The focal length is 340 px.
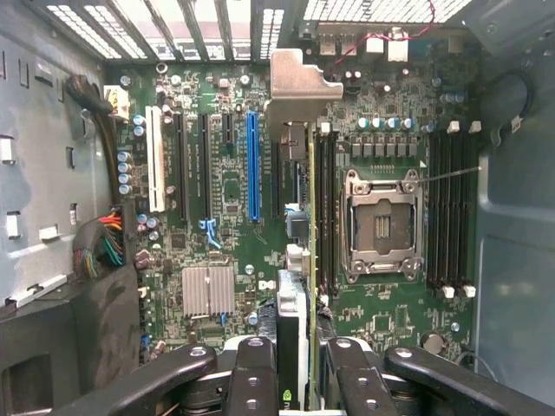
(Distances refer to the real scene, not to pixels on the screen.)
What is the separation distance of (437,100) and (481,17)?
0.250 ft

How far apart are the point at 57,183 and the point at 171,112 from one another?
0.109 m

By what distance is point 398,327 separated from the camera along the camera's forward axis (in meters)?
0.321

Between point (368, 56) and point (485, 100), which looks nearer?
point (368, 56)

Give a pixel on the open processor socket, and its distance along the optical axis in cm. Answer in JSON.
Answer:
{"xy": [382, 224], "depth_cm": 30.9}

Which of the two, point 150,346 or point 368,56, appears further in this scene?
point 150,346

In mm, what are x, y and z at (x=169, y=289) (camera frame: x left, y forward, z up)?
(95, 302, -69)

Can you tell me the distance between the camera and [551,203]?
0.241 meters

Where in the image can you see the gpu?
(297, 233)

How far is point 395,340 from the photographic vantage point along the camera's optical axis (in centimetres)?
32.2

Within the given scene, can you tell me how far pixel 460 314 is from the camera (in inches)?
12.80

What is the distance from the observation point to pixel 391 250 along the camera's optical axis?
0.311 m

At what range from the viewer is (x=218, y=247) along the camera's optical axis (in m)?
0.287

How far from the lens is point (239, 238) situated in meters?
0.303

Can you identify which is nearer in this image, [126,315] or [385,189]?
[126,315]

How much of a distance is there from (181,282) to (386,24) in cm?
27.2

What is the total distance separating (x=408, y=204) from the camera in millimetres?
309

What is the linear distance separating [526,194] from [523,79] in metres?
0.088

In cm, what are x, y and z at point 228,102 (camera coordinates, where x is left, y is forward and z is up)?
(4.1, 29.3, 9.4)
